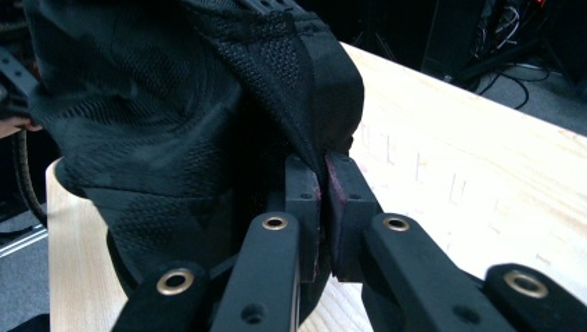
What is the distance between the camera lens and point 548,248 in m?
0.28

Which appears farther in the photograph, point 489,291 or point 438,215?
point 438,215

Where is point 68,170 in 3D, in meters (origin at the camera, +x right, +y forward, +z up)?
(-0.068, 0.090, -0.002)

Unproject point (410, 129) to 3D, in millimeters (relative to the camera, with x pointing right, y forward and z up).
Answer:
(168, 429, 52)

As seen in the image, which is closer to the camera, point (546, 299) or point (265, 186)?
point (546, 299)

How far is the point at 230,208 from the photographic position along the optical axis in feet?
0.34

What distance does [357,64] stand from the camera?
22.94 inches

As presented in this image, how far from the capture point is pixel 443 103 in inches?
18.20

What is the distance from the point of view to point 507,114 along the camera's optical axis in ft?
1.40

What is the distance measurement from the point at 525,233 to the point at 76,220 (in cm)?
51.6

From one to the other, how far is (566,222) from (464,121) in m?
0.18

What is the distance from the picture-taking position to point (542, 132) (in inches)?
15.44

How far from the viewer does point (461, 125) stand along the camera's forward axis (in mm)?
421

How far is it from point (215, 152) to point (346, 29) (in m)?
1.31

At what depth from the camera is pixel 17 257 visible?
1183mm

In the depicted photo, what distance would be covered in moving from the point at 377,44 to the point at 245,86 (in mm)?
1314

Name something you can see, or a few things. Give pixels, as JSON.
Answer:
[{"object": "mesh cloth", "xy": [172, 118]}]

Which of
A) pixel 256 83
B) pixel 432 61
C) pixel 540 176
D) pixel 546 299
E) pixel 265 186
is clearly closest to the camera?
pixel 546 299
